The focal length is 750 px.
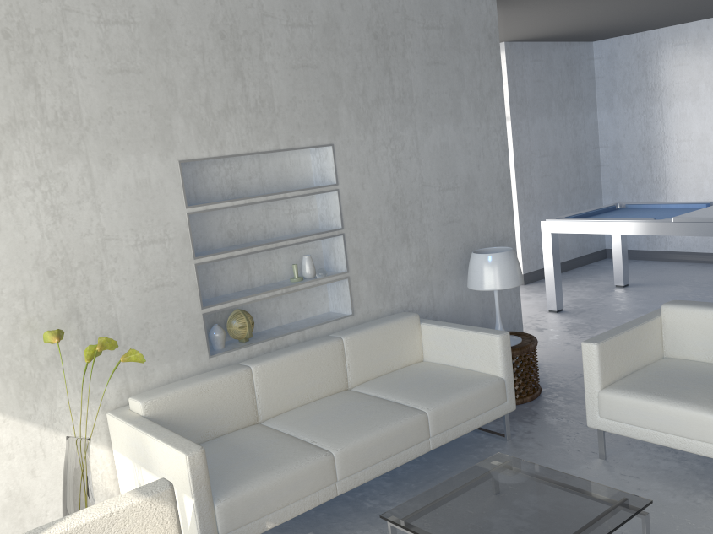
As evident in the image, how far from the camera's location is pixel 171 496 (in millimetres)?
2566

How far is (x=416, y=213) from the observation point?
4607 mm

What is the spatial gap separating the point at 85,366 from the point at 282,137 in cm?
158

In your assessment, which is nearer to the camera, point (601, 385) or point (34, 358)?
point (34, 358)

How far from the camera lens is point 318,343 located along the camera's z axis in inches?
154

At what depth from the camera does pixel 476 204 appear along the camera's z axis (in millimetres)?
4946

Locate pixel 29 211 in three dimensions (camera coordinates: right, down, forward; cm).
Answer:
(-138, -24, 321)

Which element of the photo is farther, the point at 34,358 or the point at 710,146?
the point at 710,146

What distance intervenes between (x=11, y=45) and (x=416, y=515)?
253cm

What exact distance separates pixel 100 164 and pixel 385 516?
1.97m

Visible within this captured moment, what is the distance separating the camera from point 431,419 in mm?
3596

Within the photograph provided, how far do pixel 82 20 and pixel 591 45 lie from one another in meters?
6.54

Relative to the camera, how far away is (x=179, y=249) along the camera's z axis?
3.64 metres

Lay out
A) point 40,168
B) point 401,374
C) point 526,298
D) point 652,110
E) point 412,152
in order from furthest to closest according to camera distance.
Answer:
1. point 652,110
2. point 526,298
3. point 412,152
4. point 401,374
5. point 40,168

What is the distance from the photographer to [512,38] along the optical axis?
23.7 ft

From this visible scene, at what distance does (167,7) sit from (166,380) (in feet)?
5.80

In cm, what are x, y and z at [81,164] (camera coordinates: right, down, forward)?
(-121, -45, 334)

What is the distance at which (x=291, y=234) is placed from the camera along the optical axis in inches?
168

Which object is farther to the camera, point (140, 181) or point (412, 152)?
point (412, 152)

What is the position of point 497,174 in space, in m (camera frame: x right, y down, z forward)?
(0.96, -0.63, 5.06)

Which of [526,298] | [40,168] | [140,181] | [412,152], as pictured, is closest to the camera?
[40,168]

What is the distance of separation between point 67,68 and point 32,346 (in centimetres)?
120

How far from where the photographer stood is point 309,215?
4.37 m
